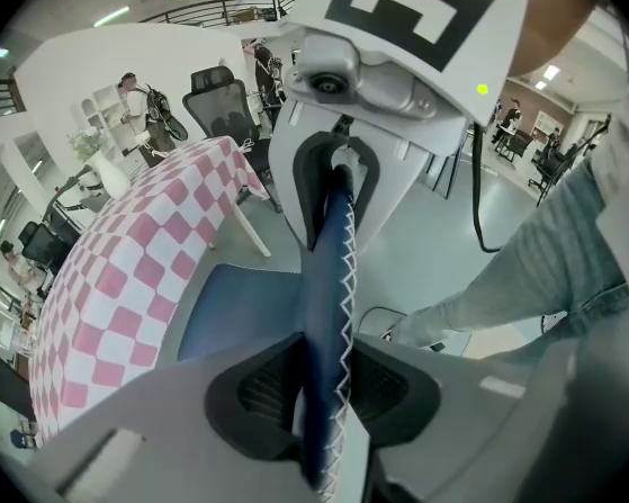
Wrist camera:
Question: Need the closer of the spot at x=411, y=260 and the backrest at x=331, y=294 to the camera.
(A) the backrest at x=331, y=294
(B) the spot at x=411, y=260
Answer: (A)

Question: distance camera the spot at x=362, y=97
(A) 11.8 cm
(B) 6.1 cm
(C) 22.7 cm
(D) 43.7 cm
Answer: (B)

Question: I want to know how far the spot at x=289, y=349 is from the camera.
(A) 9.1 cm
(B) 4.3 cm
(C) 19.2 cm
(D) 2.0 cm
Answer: (A)

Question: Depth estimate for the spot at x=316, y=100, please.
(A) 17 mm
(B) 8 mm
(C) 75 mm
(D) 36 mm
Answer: (C)

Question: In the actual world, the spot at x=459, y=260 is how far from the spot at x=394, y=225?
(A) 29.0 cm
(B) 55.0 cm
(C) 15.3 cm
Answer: (B)

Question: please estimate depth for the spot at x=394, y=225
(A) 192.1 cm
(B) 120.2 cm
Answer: (B)

